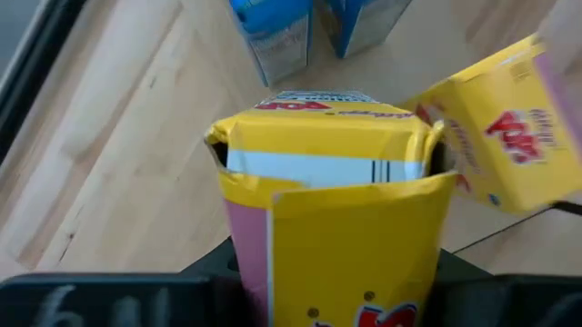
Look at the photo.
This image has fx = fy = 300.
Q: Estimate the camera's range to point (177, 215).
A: around 32.3 cm
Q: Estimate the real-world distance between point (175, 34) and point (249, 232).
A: around 32.2 cm
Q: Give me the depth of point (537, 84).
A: around 14.3 cm
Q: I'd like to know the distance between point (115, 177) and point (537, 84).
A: around 37.2 cm
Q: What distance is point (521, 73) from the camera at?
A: around 14.3 cm
